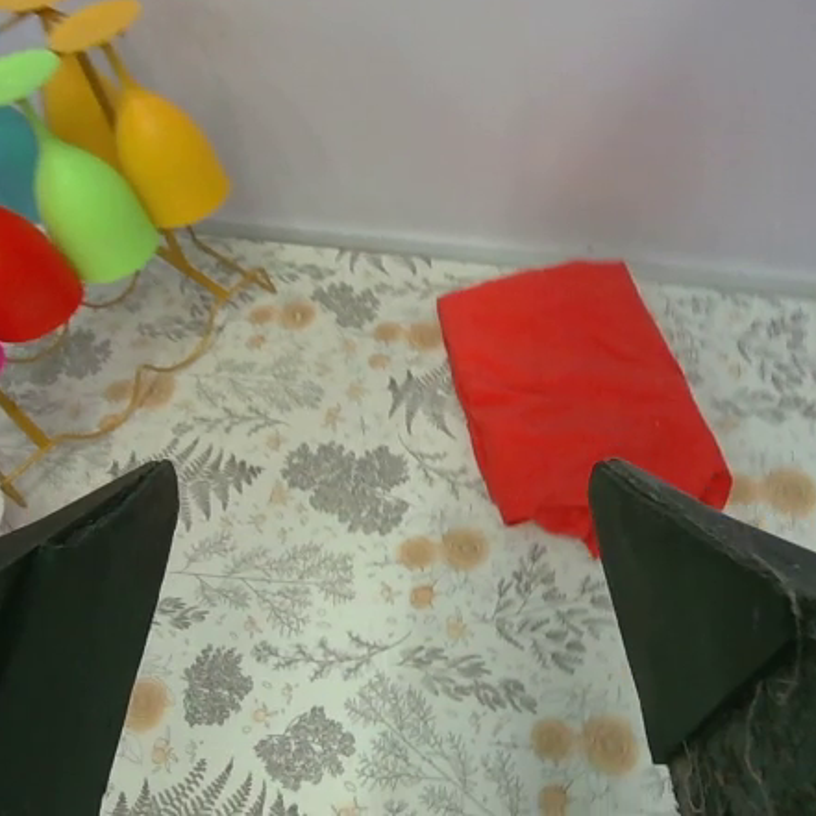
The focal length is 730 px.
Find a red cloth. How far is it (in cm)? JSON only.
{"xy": [563, 367], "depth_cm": 67.8}
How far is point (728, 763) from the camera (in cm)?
9.0
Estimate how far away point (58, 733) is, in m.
0.10
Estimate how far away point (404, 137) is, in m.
0.75
